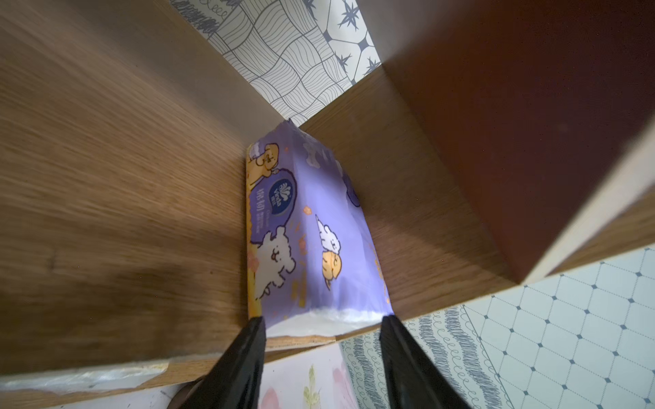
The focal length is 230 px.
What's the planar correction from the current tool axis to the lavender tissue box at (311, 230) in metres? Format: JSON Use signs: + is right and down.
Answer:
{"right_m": -0.007, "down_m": -0.017}
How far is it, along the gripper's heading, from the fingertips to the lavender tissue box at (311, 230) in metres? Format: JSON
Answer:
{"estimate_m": 0.043}
